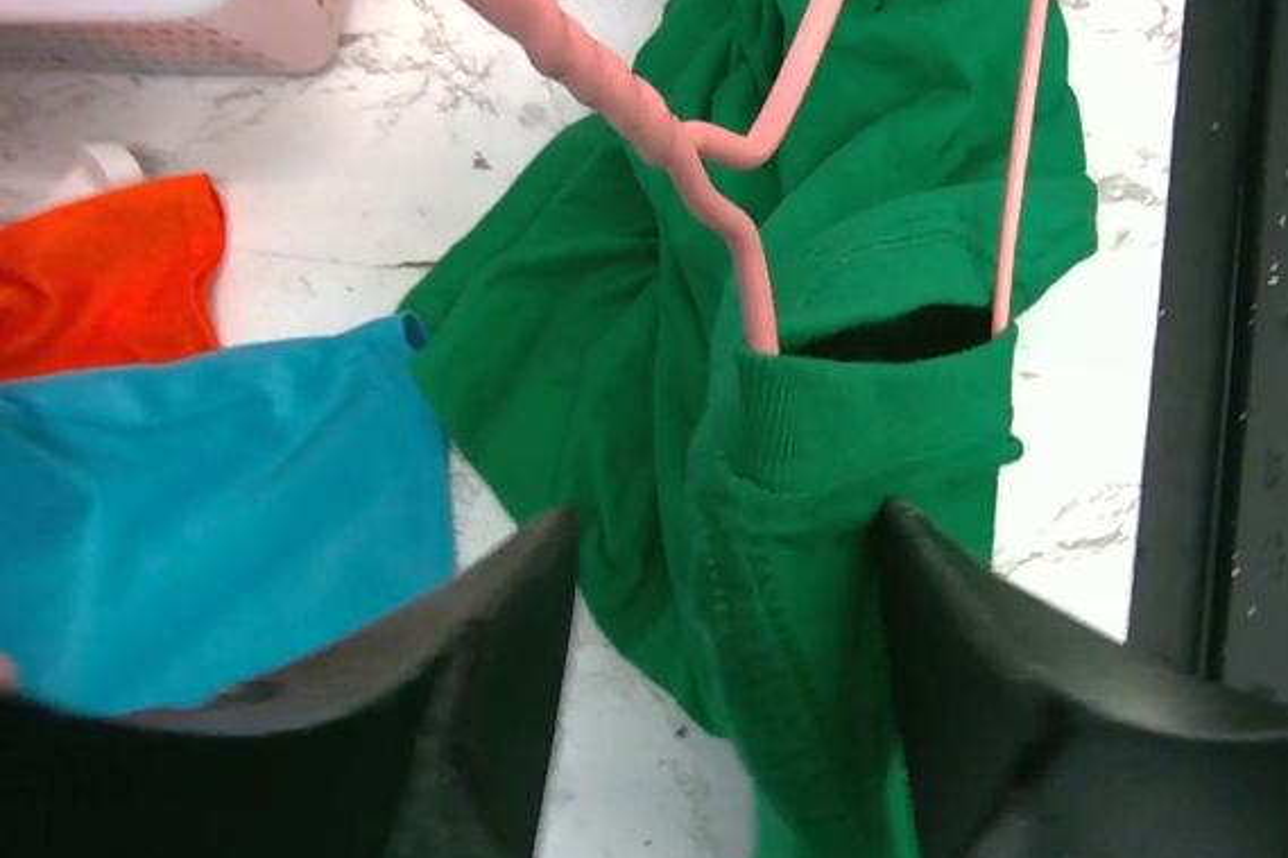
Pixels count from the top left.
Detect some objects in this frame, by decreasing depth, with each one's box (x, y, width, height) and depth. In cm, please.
1. orange cloth: [0, 174, 224, 206]; 40.7 cm
2. blue cloth: [0, 315, 455, 400]; 38.2 cm

